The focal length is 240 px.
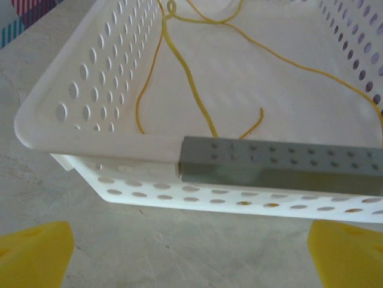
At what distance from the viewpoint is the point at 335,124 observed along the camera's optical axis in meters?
0.189

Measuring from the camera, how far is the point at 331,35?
0.817 ft

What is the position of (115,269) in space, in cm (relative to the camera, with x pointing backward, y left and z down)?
(-13.0, 4.1, 6.9)

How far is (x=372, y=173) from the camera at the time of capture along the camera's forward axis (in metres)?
0.070

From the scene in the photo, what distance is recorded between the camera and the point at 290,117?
19.4 centimetres

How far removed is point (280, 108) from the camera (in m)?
0.200

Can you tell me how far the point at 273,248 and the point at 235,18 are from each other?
0.886 feet

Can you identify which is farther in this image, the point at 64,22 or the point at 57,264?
the point at 64,22

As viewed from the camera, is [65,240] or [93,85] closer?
[65,240]

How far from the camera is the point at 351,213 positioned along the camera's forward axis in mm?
128

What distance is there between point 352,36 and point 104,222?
0.258 meters

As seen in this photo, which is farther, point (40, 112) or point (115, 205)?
point (115, 205)

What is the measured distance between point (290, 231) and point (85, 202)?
0.131 metres

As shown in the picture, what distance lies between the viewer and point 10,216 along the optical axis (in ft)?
0.487

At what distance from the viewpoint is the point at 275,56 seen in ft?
0.807

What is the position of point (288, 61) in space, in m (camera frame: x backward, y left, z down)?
(-0.240, -0.103, -0.085)

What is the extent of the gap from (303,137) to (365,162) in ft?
0.373
